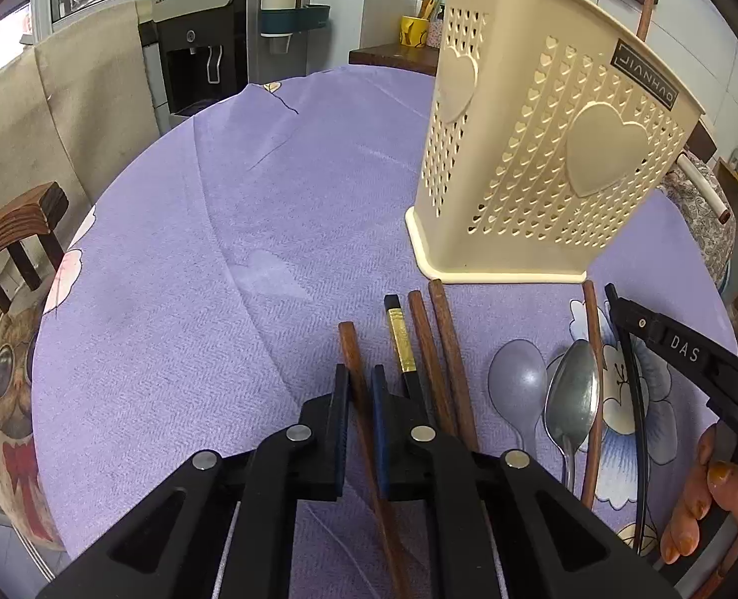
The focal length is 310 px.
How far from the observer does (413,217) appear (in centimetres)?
18.8

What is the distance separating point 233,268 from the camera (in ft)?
0.511

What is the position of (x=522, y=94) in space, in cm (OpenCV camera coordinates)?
(5.3, -6.9, 7.8)

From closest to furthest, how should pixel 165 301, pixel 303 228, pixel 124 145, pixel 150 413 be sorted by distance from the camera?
pixel 150 413 → pixel 165 301 → pixel 303 228 → pixel 124 145

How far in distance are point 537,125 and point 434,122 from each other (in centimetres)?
6.1

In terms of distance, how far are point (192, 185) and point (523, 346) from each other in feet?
0.792

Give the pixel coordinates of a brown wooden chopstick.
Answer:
[351, 347]

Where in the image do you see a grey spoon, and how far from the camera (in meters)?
(518, 377), 0.125 meters

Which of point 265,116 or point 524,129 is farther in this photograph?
point 265,116

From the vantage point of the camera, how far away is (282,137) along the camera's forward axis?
0.239 m

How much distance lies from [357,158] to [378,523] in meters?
0.240

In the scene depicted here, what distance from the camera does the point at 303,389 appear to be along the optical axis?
4.90 inches

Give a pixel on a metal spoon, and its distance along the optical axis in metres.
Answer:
[573, 397], 0.120 metres

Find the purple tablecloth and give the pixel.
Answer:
(209, 252)

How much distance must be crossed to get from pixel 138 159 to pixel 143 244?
0.144 metres

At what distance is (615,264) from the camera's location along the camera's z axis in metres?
0.200

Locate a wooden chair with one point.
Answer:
(4, 237)

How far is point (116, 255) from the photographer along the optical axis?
0.152m

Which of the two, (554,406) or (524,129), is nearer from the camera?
(524,129)

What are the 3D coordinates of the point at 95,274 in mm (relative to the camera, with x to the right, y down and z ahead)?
(-179, -16, 141)

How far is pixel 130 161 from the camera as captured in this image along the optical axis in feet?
2.028

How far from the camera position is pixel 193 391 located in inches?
4.57

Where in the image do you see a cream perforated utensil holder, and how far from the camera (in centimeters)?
(553, 157), 10.0 centimeters
